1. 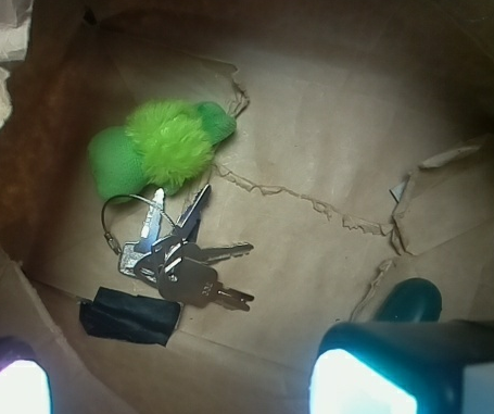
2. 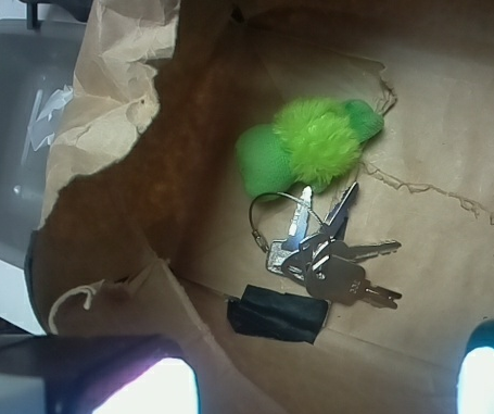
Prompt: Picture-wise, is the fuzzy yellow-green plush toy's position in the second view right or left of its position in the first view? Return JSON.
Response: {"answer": "right"}

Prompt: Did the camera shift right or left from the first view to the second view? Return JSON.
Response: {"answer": "left"}

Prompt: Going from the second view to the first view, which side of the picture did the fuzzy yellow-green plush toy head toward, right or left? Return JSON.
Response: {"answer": "left"}

